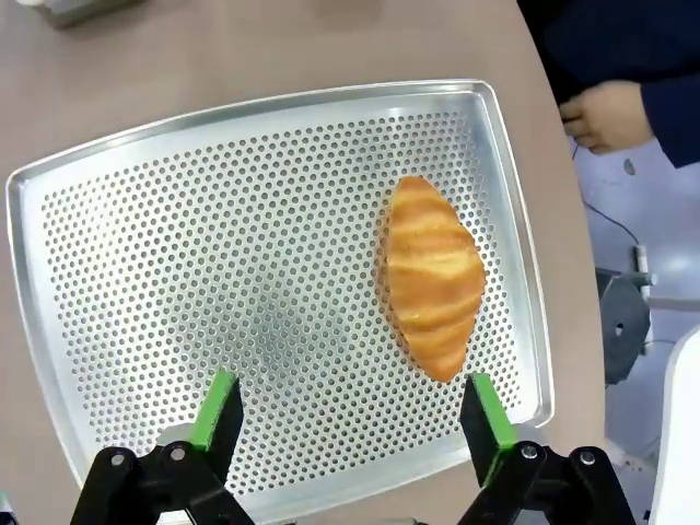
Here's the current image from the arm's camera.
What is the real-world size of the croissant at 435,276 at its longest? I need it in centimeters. 13.4 centimeters.
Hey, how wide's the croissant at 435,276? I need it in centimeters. 6.5 centimeters.
